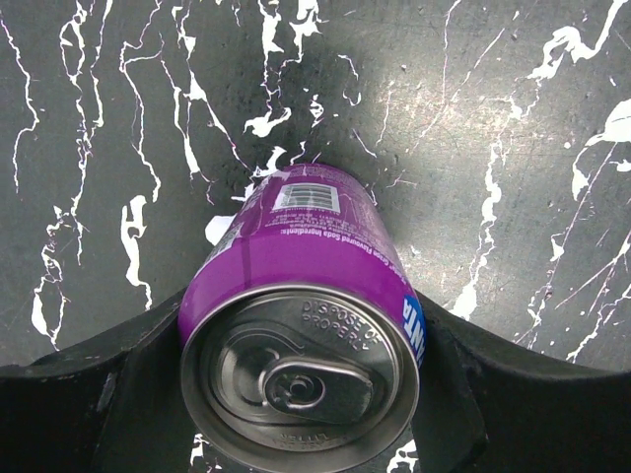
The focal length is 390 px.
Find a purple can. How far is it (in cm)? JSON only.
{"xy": [301, 320], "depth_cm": 8.4}
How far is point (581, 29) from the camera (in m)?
0.156
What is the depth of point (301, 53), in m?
0.169
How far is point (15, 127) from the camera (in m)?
0.191
